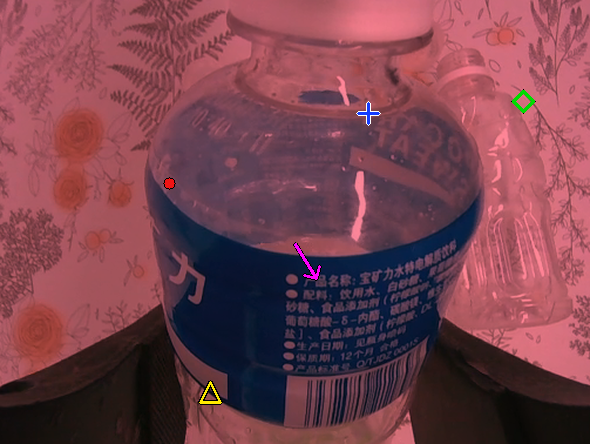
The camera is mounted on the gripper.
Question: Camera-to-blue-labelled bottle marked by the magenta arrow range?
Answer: around 6.6 cm

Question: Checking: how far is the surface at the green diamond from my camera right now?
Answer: around 29.9 cm

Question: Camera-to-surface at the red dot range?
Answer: around 7.5 cm

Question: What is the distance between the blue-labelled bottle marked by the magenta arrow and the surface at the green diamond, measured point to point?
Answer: around 28.8 cm

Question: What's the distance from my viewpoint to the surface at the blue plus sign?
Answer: around 7.3 cm

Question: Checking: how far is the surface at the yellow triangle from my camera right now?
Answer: around 9.0 cm

